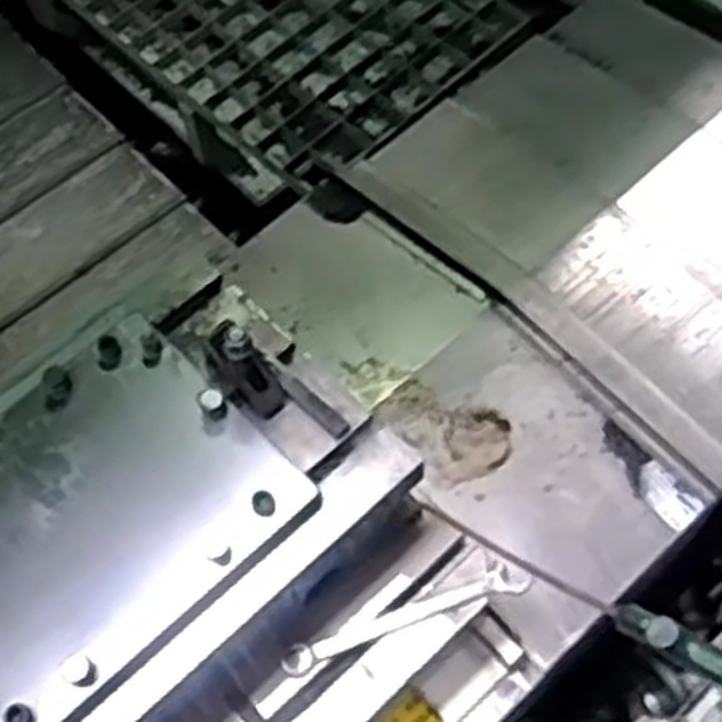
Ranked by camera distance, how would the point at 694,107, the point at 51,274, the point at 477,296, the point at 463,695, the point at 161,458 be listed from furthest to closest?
the point at 51,274 > the point at 694,107 > the point at 477,296 > the point at 463,695 > the point at 161,458

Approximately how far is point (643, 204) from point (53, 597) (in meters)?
0.966

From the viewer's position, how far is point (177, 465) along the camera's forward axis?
3.471ft

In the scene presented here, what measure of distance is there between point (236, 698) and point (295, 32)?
1222 mm

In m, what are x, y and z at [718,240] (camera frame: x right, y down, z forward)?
(0.477, -0.159, 1.479)

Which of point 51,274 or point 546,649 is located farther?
point 51,274

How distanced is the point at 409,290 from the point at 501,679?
520 millimetres

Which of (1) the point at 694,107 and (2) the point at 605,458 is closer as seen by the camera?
(2) the point at 605,458

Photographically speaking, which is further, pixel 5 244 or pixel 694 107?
pixel 5 244

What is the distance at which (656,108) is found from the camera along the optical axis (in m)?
1.604

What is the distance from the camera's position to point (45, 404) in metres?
1.087

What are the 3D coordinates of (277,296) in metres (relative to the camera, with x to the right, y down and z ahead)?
(-0.114, -0.087, 1.482)

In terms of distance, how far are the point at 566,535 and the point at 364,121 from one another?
864 mm

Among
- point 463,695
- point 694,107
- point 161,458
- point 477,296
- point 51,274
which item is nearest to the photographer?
point 161,458

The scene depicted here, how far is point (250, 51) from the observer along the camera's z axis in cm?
194.7

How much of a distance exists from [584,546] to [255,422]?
0.478 meters

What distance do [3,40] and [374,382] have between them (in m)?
1.095

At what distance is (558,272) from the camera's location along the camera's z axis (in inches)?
59.24

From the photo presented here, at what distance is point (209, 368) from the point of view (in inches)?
43.85

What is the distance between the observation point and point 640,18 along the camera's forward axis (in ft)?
5.607

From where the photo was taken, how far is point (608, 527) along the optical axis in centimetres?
132.8

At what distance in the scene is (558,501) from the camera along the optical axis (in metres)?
1.332

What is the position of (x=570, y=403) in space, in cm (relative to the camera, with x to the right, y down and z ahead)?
(26.6, 5.4, 138.7)
